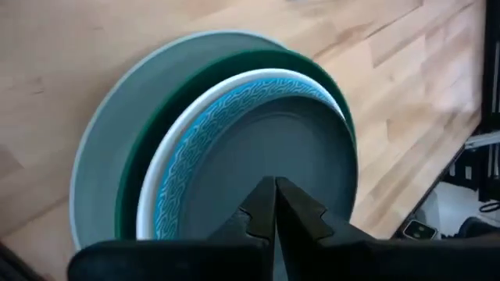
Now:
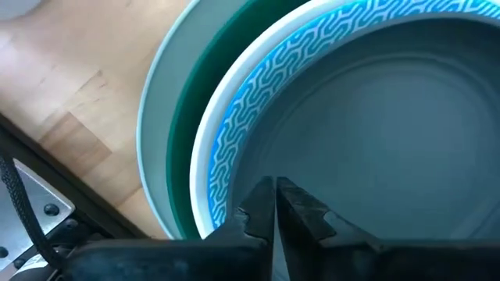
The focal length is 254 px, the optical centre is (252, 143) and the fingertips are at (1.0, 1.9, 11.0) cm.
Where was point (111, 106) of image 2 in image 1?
[41, 115]
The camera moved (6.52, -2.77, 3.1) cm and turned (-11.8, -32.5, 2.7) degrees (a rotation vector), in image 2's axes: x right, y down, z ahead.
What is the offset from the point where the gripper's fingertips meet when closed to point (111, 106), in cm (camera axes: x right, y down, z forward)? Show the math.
Same point in image 1: (41, 115)
Lens distortion: small
Corrected for the turn = (41, 115) rotated by (11.8, 32.5, -2.7) degrees = (215, 77)
Disparity in x = 215 − 111 = 104 px
Pixels from centre = 215 − 252 = -37 px
Depth = (focal length × move right − pixels from centre × move ahead) ÷ disparity = (254 × 6.52 − (-37) × 3.1) ÷ 104 = (1656.08 − (-114.7)) ÷ 104 = 1770.78 ÷ 104 = 17.0 cm
Right of the camera = (x − centre x) × depth ÷ focal length = (111 − 252) × 17.0 ÷ 254 = -9.4 cm
Down from the camera = (y − centre y) × depth ÷ focal length = (106 − 143) × 17.0 ÷ 254 = -2.5 cm
Offset = (right, down, depth) − fingertips = (-9.4, -2.5, 17.0) − (1.0, 1.9, 11.0) = (-10.4, -4.4, 6.0) cm
If I closed now, would that point be between the fingertips? no
